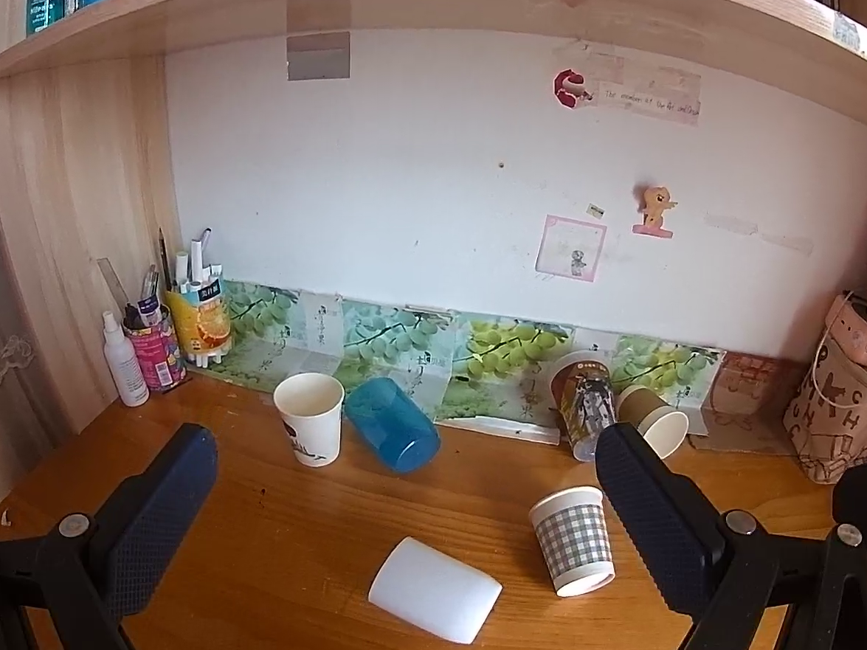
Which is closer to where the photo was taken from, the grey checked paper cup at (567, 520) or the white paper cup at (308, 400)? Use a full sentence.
Comparing the grey checked paper cup at (567, 520) and the white paper cup at (308, 400), the smaller distance from the camera belongs to the grey checked paper cup.

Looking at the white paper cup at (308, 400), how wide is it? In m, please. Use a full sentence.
Side to side, the width of the white paper cup at (308, 400) is about 0.060 meters.

